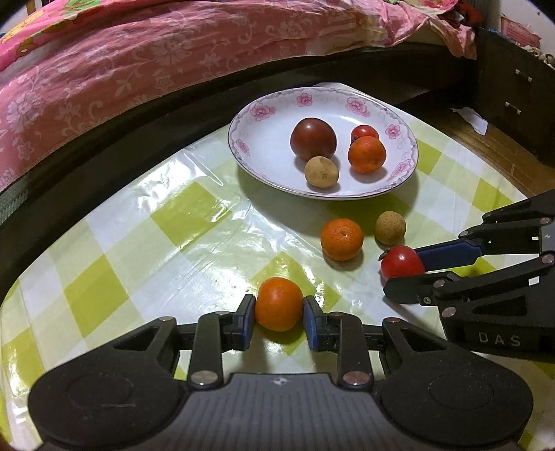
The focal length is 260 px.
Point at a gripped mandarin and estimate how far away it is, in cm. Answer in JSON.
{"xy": [279, 304], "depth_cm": 14.0}
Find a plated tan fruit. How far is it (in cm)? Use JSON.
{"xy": [322, 172], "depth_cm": 20.1}
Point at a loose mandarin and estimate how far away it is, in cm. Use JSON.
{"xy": [342, 239], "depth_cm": 17.2}
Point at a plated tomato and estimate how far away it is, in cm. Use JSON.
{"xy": [364, 132], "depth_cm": 22.5}
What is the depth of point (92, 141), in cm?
19.5
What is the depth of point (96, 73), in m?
0.16
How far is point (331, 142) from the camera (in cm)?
21.7
